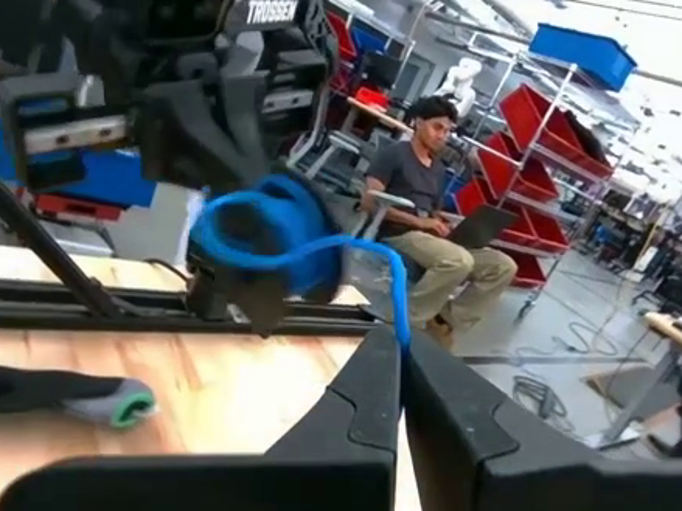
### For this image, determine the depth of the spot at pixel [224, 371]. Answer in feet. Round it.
2 ft

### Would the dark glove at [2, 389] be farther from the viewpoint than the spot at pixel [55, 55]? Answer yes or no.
no

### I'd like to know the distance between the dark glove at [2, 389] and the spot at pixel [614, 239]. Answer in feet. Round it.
17 ft

